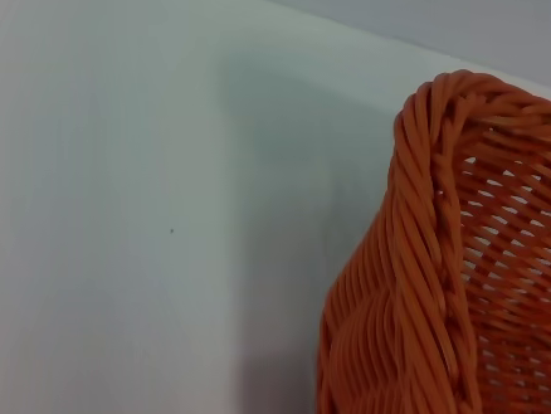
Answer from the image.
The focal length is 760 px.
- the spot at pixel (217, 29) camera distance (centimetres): 34.4
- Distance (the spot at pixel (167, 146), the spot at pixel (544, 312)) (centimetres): 16.5
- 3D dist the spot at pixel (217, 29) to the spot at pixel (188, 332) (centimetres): 14.9
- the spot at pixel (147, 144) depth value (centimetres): 29.0
